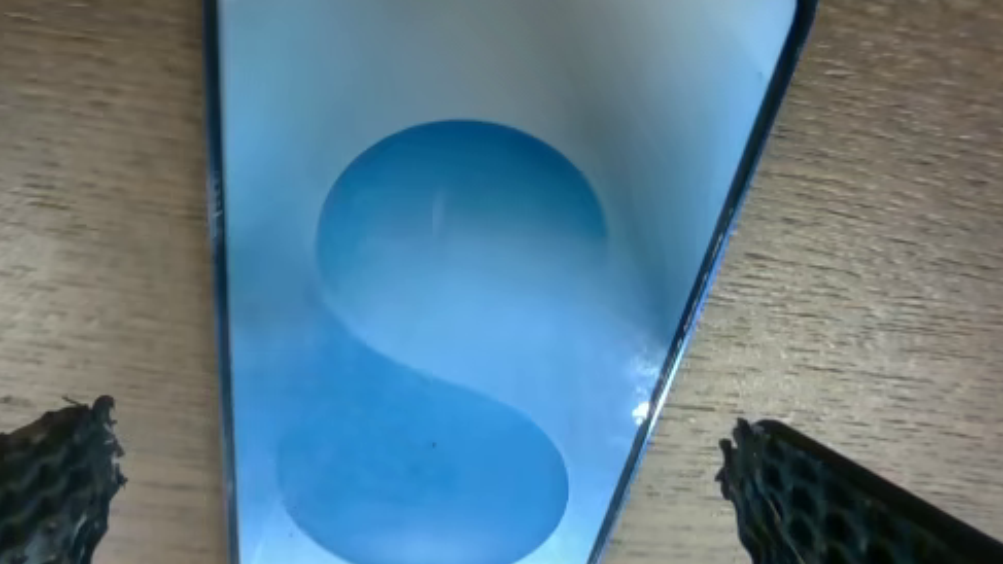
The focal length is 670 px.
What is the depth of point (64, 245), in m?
0.12
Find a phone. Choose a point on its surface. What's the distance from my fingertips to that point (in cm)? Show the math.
Where the fingertips would meet: pixel (426, 449), depth ≈ 9.5 cm
Phone: pixel (503, 60), depth ≈ 8.8 cm
Ahead = object depth - fingertip depth = 8.8 - 9.5 = -0.7 cm
Right of the fingertips ≈ 1.0 cm
Down from the fingertips ≈ -5.4 cm
Distance = √(ahead² + right² + down²) = √((-0.7)² + 1.0² + (-5.4)²) = 5.5 cm
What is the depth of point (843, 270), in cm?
11.2
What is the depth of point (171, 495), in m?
0.14
